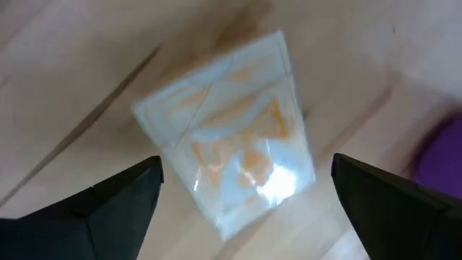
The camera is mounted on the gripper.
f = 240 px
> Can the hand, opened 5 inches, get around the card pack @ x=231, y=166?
Yes
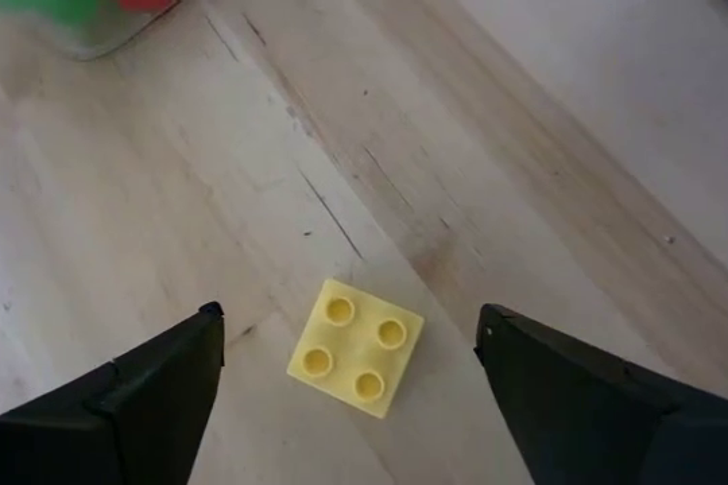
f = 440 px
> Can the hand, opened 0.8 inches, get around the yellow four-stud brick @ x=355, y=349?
No
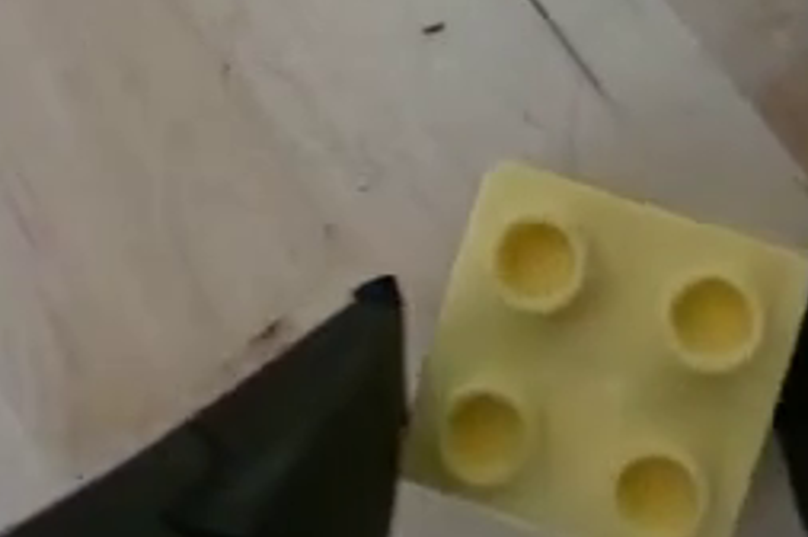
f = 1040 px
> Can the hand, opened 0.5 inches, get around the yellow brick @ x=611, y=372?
No
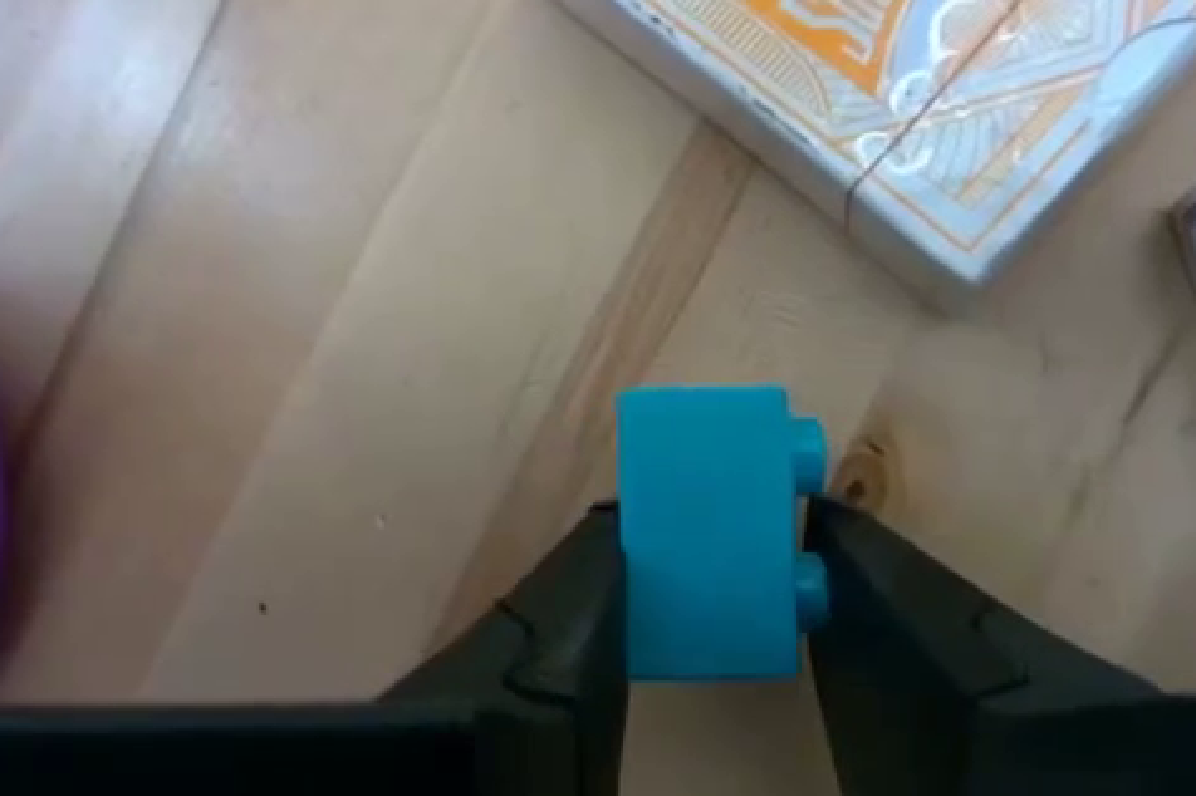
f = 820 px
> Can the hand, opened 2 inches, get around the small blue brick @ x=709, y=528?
Yes
